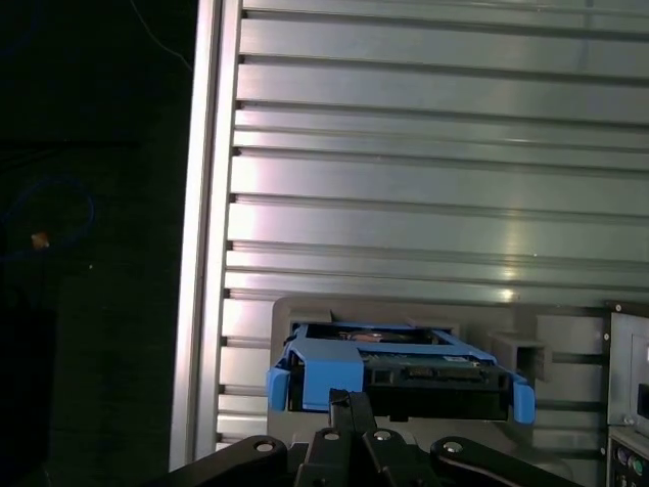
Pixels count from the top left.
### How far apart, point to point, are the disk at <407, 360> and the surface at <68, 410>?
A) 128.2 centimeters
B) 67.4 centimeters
A

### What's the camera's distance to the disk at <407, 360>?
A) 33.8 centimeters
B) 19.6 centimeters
B

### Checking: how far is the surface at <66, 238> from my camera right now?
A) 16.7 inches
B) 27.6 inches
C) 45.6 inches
C

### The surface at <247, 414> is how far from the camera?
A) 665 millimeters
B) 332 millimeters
B

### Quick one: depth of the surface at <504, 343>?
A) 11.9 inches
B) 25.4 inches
A

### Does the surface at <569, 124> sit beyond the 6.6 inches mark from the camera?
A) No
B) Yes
B

